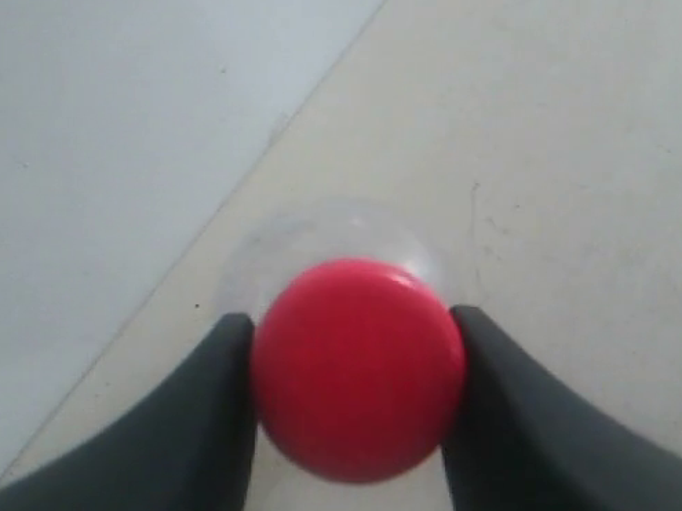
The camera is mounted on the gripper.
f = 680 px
pixel column 290, row 28 depth value	38.5 cm
pixel column 251, row 189 depth value	38.6 cm
pixel column 156, row 340 depth value	35.3 cm
pixel column 466, row 130 depth value	36.7 cm
pixel column 50, row 309 depth value	32.1 cm
pixel column 518, row 200 depth value	33.9 cm
pixel column 543, row 159 depth from viewpoint	34.7 cm
